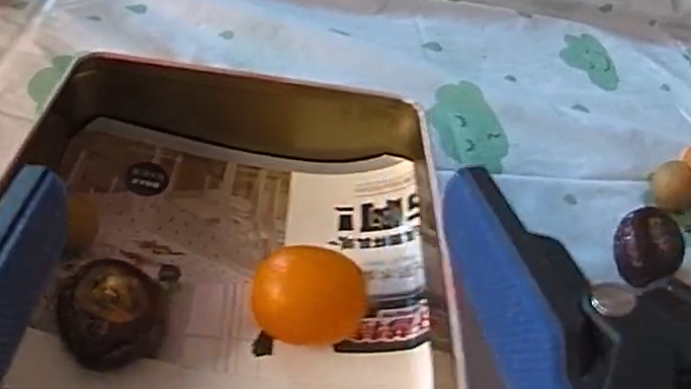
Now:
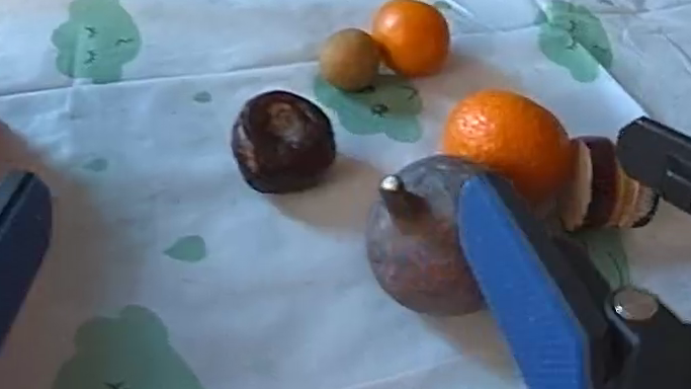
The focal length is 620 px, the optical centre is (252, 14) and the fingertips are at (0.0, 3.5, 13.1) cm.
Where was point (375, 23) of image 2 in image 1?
[690, 159]
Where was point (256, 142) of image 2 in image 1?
[642, 247]
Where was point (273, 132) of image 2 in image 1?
[652, 240]
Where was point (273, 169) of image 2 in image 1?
[650, 269]
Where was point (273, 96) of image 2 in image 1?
[650, 211]
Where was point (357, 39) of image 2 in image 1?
[686, 171]
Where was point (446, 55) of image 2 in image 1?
out of view
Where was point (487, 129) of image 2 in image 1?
out of view
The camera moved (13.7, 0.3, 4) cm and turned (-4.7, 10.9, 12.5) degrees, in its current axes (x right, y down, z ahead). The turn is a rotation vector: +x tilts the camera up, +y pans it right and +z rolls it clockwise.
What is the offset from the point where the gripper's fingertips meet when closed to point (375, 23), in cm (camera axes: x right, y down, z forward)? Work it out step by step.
In image 1: (690, 159)
Lens distortion: too large to triangulate
Depth: about 26.9 cm
Right of the camera = (x - centre x) * depth / focal length = (375 - 252) * 26.9 / 620 = 5.3 cm
Down from the camera = (y - centre y) * depth / focal length = (23 - 14) * 26.9 / 620 = 0.4 cm
From the fingertips = (right, down, depth) - fingertips = (5.3, 0.4, 26.9) - (0.0, 3.5, 13.1) = (5.3, -3.1, 13.8) cm
Between the fingers? no
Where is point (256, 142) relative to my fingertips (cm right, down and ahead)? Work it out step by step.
In image 1: (642, 247)
Lens distortion: too large to triangulate
Depth: about 20.7 cm
Right of the camera = (x - centre x) * depth / focal length = (256 - 252) * 20.7 / 620 = 0.1 cm
Down from the camera = (y - centre y) * depth / focal length = (142 - 14) * 20.7 / 620 = 4.3 cm
From the fingertips = (right, down, depth) - fingertips = (0.1, 4.3, 20.7) - (0.0, 3.5, 13.1) = (0.1, 0.8, 7.6) cm
Between the fingers? no
